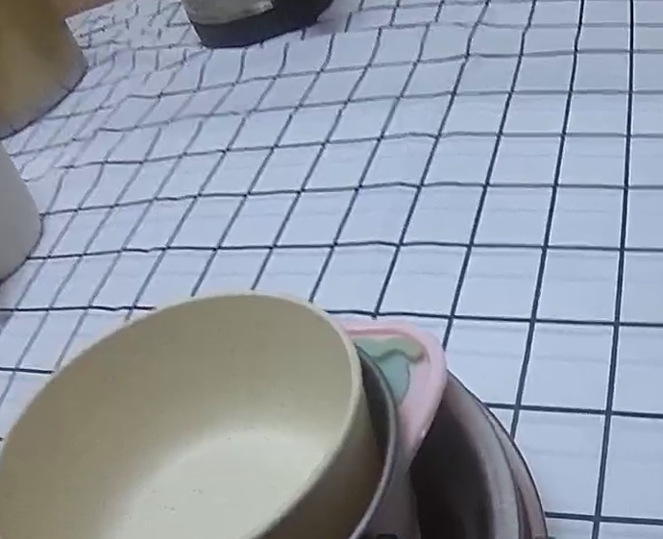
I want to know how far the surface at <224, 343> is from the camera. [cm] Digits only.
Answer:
21.4
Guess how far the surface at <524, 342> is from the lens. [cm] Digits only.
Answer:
31.0
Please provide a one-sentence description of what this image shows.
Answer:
The image shows a cream-coloured bowl resting among other nested bowls or dishes, one with a pink-edged handle, on a white surface with a dark grid pattern, with a few partly visible objects towards the upper left.
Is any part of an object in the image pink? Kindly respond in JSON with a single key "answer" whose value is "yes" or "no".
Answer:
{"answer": "yes"}
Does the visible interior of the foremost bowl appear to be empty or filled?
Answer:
The visible interior of the foremost bowl appears to be empty.
